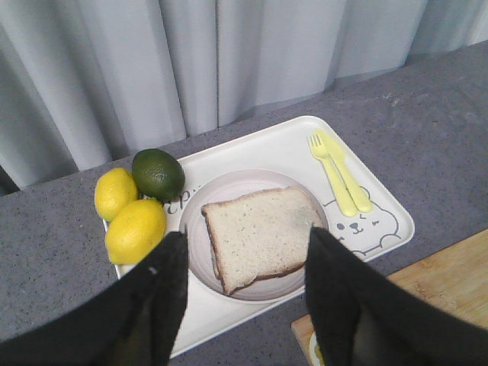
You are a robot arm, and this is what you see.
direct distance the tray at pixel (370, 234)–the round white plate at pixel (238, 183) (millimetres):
196
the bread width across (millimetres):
139
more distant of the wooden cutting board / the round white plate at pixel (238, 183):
round white plate
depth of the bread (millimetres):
457
